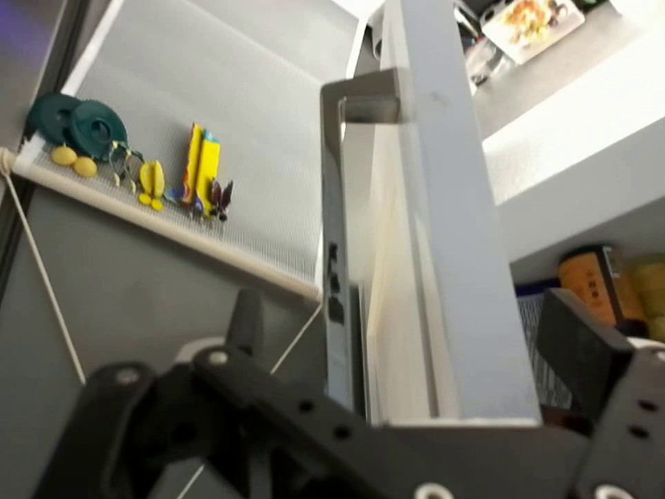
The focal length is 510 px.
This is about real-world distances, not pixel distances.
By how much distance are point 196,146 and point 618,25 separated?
64.9 cm

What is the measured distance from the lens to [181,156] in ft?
1.638

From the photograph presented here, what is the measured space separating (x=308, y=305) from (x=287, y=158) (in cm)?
17.9

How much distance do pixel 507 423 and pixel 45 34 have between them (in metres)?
0.532

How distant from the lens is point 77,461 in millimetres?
82

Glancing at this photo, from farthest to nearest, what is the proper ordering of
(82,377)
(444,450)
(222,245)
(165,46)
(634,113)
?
1. (634,113)
2. (165,46)
3. (222,245)
4. (82,377)
5. (444,450)

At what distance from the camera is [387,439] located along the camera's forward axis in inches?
3.22

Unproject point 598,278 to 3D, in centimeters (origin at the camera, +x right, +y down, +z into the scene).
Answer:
(19.7, 2.1, 39.1)

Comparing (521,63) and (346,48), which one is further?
(521,63)

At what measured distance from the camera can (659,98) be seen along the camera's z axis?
714 mm

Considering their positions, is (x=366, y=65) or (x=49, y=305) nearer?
(x=49, y=305)

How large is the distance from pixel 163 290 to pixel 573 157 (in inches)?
25.37

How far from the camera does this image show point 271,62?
64.2 centimetres

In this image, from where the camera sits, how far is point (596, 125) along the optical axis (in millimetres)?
773

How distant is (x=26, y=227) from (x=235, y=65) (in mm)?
322

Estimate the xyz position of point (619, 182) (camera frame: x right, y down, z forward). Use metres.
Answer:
(0.207, -0.048, 0.381)

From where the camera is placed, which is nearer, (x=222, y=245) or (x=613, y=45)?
(x=222, y=245)

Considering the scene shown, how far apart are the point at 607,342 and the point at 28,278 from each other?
38.1 centimetres

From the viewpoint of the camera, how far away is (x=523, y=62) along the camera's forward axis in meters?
0.870

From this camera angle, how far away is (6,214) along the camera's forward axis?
1.235 ft

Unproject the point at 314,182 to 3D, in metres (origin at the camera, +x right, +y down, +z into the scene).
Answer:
(-0.022, -0.078, 0.595)

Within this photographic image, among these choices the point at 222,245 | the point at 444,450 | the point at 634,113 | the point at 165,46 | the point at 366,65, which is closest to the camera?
the point at 444,450

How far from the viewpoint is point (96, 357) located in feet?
1.230
